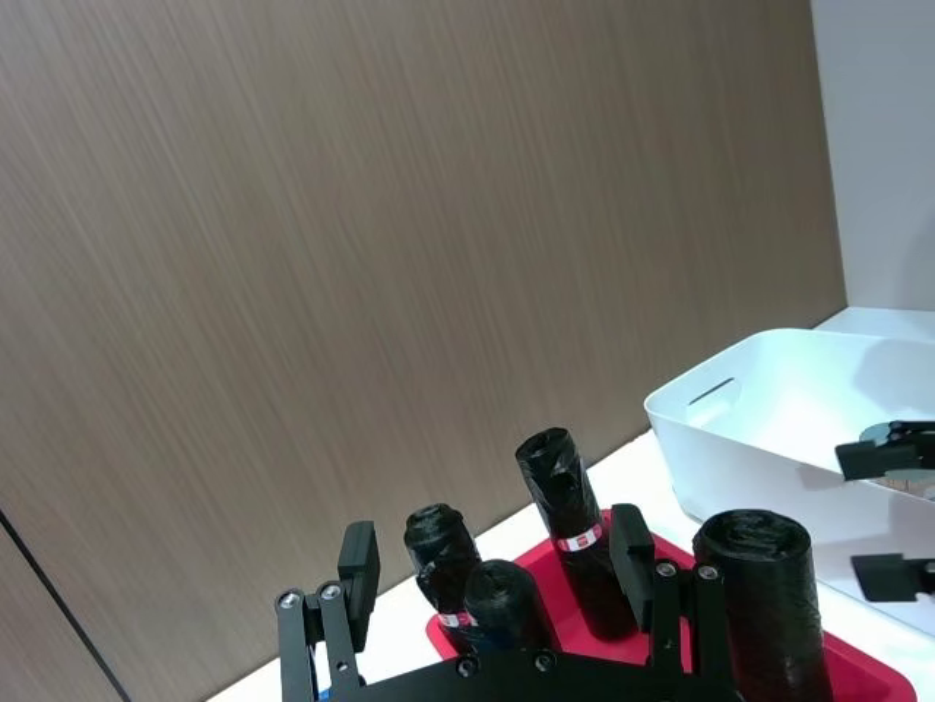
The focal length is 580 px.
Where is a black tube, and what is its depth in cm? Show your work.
Position in the image: (547, 457)
Opposite edges: (537, 433), (621, 636)
Size in the image = √((621 - 537)² + (636 - 433)²) = 220 px
Real size ≈ 16.2 cm
Depth = focal length × real size / size in the image = 580 × 16.2 / 220 = 42.7 cm
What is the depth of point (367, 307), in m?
0.534
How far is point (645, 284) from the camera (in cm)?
67.8
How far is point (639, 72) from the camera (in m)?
0.636
